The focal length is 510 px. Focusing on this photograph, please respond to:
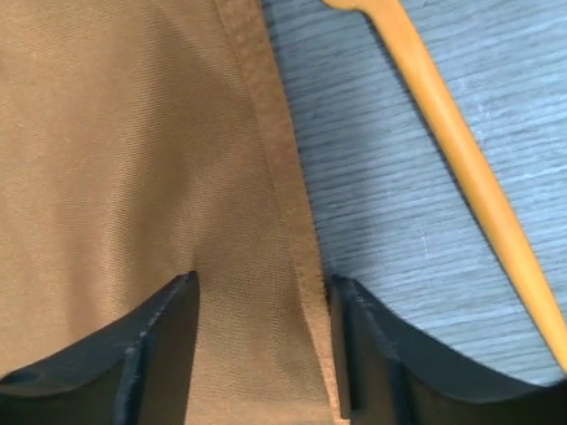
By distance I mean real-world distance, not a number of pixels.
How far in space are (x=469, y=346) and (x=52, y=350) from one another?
136 mm

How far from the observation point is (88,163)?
0.475 ft

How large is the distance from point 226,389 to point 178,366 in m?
0.053

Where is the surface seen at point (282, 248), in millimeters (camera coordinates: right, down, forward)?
(0, 10, 148)

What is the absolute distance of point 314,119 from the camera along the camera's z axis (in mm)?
135

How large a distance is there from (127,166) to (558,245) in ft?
0.403

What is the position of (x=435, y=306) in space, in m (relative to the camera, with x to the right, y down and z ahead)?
(0.045, 0.028, 0.151)

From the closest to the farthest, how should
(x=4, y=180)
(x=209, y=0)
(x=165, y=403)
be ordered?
(x=165, y=403), (x=209, y=0), (x=4, y=180)

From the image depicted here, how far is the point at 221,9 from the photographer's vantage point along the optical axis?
125mm

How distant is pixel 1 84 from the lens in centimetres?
13.9

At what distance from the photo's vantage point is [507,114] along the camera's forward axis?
5.15 inches

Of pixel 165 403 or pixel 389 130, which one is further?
pixel 389 130

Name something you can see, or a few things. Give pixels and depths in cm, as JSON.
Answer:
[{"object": "orange fork", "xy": [428, 75], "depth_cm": 12.5}]

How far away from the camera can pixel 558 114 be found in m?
0.130

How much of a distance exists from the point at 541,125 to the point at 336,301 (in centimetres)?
7.1

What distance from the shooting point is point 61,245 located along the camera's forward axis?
15.4cm

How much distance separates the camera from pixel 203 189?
145 millimetres

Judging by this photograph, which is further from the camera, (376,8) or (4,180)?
(4,180)
